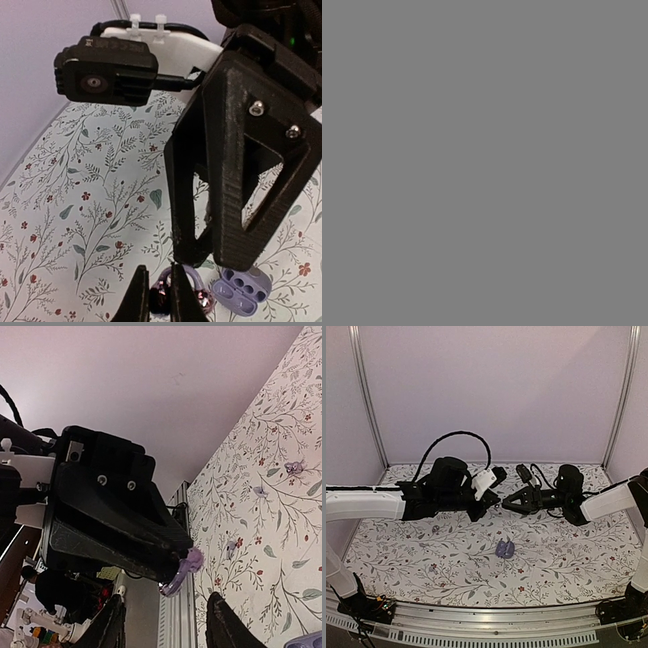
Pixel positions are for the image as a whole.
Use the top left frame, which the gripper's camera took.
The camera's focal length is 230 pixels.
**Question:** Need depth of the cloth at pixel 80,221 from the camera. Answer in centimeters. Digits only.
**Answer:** 34.5

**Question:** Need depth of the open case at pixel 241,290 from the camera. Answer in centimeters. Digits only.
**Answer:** 22.4

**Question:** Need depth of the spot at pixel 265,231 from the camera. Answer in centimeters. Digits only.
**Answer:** 8.1

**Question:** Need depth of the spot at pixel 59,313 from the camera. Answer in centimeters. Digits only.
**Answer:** 26.2

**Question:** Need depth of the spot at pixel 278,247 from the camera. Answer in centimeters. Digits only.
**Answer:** 25.5

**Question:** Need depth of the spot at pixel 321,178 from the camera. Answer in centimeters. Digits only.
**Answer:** 28.9

